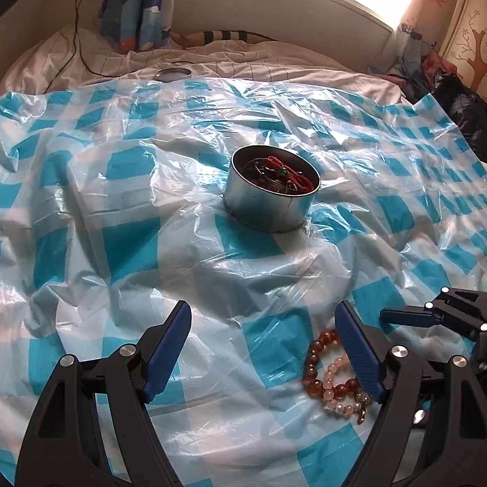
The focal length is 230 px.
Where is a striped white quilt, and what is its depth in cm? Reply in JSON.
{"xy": [226, 60], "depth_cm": 55.3}
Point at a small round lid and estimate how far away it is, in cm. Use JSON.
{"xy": [174, 73], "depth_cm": 46.7}
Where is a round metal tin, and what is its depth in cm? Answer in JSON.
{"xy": [273, 195], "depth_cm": 20.0}
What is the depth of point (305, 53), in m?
0.732
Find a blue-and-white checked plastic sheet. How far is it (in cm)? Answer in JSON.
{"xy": [114, 240], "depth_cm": 17.5}
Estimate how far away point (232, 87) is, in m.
0.468
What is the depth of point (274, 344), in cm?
16.4
